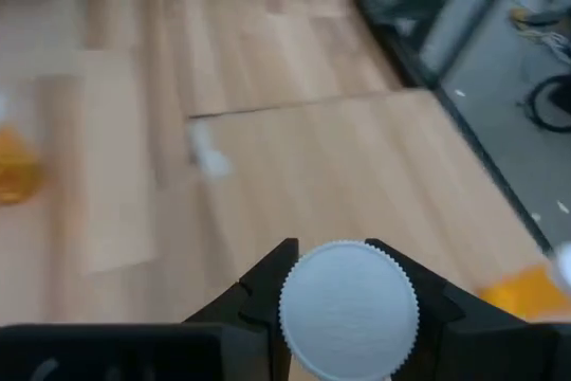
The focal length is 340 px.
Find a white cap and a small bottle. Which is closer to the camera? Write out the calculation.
White cap: at (349, 305), depth ≈ 6.5 cm
Small bottle: at (544, 292), depth ≈ 16.2 cm
Comparison: 6.5 < 16.2
Answer: white cap
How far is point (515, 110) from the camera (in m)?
1.694
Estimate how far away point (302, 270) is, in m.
0.069
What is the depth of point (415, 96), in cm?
28.0
